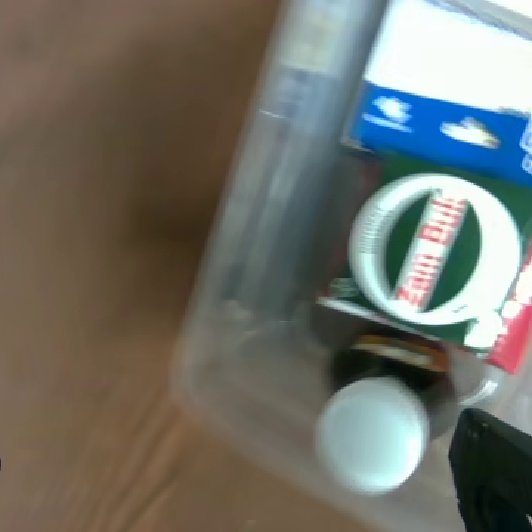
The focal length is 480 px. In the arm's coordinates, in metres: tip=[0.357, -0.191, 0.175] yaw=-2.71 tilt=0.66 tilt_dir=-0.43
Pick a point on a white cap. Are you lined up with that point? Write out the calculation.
White cap: pixel (371, 433)
Going straight down, the gripper lands at: (364, 337)
Error right in the image ≈ 0.022 m
Error up in the image ≈ -0.018 m
Image right, in the arm's axes = (cos(yaw), sin(yaw)) = (cos(-2.71), sin(-2.71)) = (-0.908, -0.418)
Image up, in the arm's axes = (-sin(yaw), cos(yaw)) = (0.418, -0.908)
Move = error right * image right + error up * image up = 0.022 * (-0.908, -0.418) + (-0.018) * (0.418, -0.908) = (-0.028, 0.007) m
Target = tip + move = (0.357, -0.191) + (-0.028, 0.007) = (0.329, -0.184) m
Length of the move = sqrt((-0.028)^2 + 0.007^2) = 0.029 m
Lined up (within 0.02 m)? 0.029 >= 0.02, so no
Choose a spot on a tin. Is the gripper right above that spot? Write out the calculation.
Tin: pixel (433, 246)
Going straight down, the gripper lands at: (364, 337)
Error right in the image ≈ 0.037 m
Error up in the image ≈ 0.045 m
Image right, in the arm's axes = (cos(yaw), sin(yaw)) = (cos(-2.71), sin(-2.71)) = (-0.908, -0.418)
Image up, in the arm's axes = (-sin(yaw), cos(yaw)) = (0.418, -0.908)
Move = error right * image right + error up * image up = 0.037 * (-0.908, -0.418) + 0.045 * (0.418, -0.908) = (-0.015, -0.056) m
Target = tip + move = (0.357, -0.191) + (-0.015, -0.056) = (0.342, -0.247) m
Length of the move = sqrt((-0.015)^2 + (-0.056)^2) = 0.058 m
Lined up (within 0.02 m)? 0.058 >= 0.02, so no
